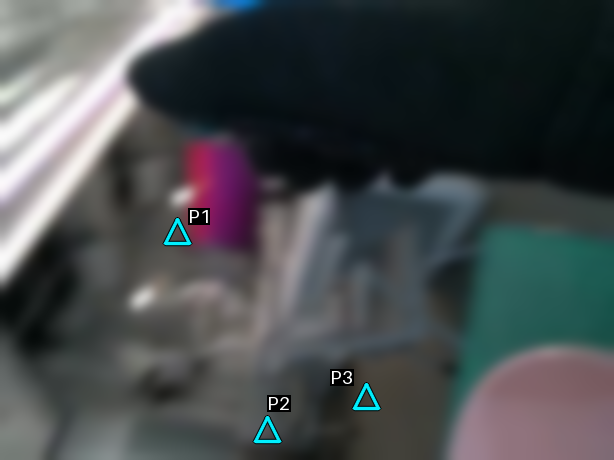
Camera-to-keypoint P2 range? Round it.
318 cm.
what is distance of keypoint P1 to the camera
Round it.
449 cm.
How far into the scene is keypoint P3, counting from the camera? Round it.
274 cm.
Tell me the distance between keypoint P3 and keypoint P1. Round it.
285 cm.
